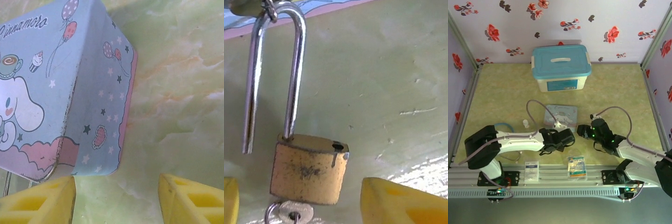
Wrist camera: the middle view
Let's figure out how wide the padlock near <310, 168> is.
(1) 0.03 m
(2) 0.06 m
1

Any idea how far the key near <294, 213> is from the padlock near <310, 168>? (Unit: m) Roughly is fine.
0.03 m

